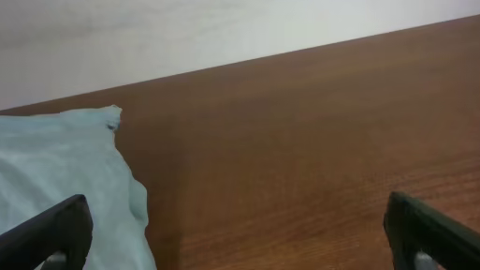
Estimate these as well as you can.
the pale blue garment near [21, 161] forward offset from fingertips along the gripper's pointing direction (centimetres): 11.5
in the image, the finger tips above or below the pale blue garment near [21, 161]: below
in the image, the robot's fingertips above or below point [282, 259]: above
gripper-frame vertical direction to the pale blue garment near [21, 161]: down
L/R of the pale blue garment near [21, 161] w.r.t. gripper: left
